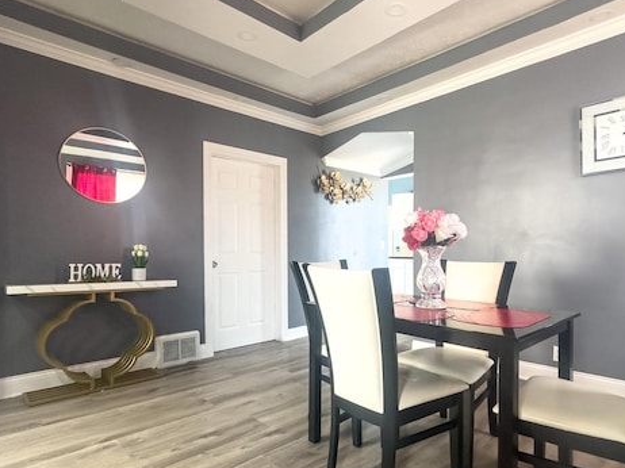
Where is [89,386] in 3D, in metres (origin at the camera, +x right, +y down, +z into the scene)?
(-1.73, 1.21, 2.92)

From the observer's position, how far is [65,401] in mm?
2717

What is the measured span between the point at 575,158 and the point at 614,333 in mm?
1328

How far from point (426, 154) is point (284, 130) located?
1752 millimetres

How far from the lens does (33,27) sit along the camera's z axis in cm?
291

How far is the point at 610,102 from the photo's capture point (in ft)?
8.26

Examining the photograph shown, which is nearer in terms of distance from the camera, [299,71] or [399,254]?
[299,71]

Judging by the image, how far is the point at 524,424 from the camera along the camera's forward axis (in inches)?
47.5

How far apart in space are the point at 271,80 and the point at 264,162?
2.87 ft

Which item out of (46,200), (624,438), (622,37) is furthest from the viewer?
(46,200)

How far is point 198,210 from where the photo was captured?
3820mm

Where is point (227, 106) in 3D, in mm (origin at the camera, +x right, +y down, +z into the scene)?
(-865, -1323, 4051)

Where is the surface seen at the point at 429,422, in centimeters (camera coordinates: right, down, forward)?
(76, 122, 220)

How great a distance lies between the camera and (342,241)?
5.07 meters

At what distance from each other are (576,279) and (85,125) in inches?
162

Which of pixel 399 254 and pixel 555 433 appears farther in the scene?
pixel 399 254

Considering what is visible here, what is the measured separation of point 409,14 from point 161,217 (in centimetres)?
267

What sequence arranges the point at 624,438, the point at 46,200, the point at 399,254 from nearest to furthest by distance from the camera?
the point at 624,438 < the point at 46,200 < the point at 399,254

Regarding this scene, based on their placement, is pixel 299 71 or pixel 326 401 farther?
pixel 299 71

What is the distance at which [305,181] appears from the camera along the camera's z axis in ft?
15.3

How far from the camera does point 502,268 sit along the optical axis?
217 cm

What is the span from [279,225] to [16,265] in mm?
2381

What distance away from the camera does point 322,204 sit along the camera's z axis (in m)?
4.85
